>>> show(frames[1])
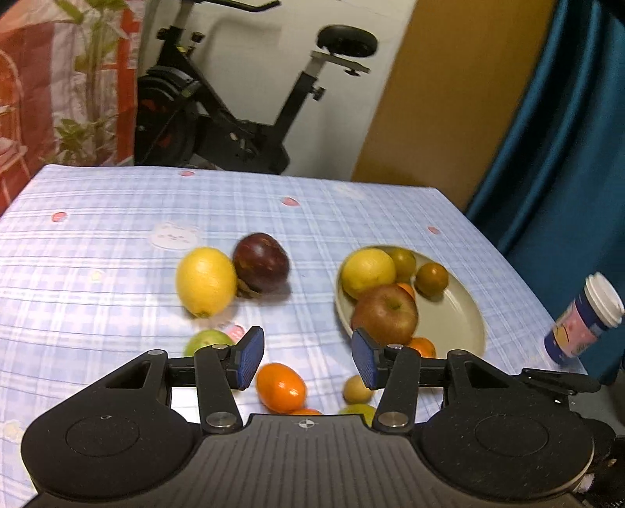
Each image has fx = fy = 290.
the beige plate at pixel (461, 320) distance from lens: 13 in
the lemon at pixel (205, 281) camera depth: 9 in
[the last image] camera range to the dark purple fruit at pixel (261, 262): 10 in
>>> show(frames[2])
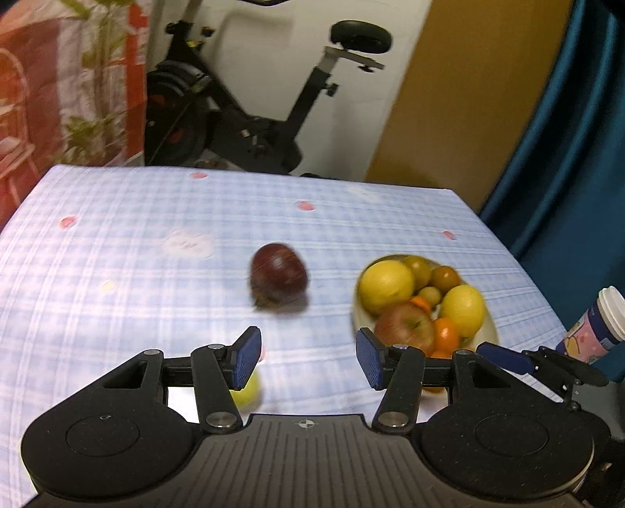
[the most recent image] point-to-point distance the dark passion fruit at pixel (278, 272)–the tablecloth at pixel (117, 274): 7 in
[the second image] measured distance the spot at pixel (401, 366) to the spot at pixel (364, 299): 8 in
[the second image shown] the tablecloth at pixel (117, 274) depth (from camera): 10 in
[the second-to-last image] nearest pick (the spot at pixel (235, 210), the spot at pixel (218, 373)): the spot at pixel (218, 373)
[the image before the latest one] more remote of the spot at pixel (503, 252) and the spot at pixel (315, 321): the spot at pixel (503, 252)
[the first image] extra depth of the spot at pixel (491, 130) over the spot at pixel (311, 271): 8 in
